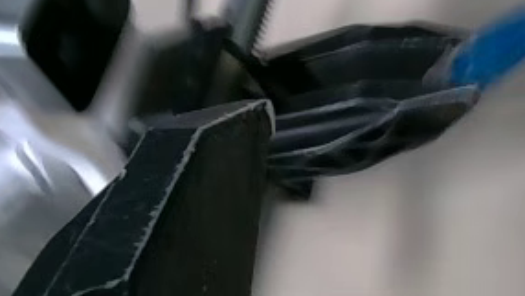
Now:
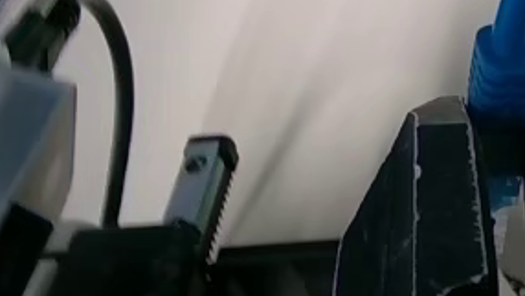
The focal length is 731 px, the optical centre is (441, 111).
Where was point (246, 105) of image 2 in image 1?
out of view
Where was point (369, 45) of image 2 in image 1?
out of view
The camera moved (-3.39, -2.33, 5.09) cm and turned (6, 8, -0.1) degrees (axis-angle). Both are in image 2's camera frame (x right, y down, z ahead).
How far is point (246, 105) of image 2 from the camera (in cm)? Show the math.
Match in image 1: out of view, so can't triangulate
Estimated depth ≈ 29.4 cm
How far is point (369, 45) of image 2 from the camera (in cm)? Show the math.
Match in image 1: out of view, so can't triangulate
Estimated depth ≈ 25.6 cm
